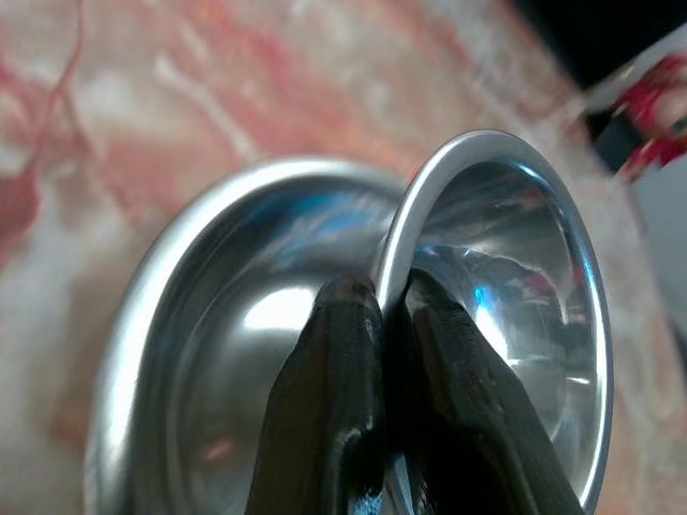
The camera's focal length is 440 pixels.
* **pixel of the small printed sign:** Not visible.
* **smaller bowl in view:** Yes.
